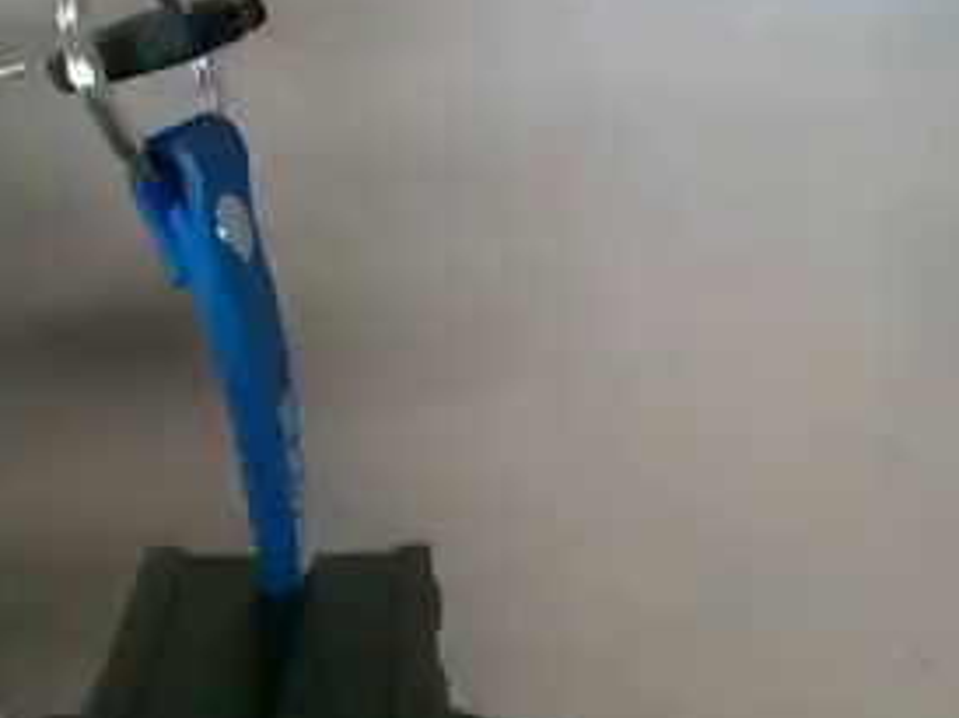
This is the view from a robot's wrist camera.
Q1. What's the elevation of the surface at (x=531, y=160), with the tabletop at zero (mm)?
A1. 0 millimetres

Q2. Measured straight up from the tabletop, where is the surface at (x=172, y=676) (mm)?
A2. 246 millimetres

